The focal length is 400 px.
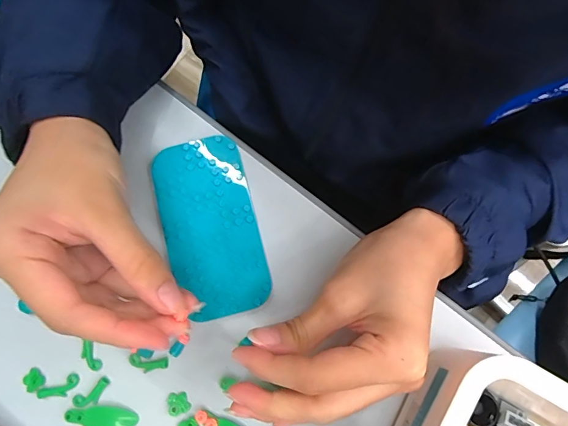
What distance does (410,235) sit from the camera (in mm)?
221

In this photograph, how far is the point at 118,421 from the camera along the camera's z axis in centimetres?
25.3

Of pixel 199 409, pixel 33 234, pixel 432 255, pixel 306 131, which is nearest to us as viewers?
pixel 33 234

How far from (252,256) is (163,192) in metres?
0.077

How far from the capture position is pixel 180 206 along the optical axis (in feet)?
0.928

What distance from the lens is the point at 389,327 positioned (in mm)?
185

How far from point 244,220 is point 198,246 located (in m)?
0.036

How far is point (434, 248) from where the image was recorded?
0.723ft

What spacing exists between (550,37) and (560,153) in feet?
0.347

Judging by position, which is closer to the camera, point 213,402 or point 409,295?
point 409,295

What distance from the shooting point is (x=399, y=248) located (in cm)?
21.2

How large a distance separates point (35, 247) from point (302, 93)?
8.09 inches

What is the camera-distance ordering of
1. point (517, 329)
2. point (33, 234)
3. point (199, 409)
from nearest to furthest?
point (33, 234), point (199, 409), point (517, 329)

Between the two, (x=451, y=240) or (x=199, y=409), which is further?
(x=199, y=409)

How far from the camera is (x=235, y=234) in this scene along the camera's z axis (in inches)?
10.87

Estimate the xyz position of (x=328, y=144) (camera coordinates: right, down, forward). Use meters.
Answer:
(0.034, -0.052, 0.311)

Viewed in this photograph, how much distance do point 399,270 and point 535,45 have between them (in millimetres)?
128

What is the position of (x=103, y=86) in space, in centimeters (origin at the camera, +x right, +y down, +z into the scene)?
(-10.3, -7.2, 23.7)

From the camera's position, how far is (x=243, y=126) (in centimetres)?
35.6

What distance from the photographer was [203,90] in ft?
1.613

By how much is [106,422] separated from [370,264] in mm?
198

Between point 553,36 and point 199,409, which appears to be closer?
point 553,36

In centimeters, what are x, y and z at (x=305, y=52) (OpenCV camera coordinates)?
(1.6, -10.9, 28.4)
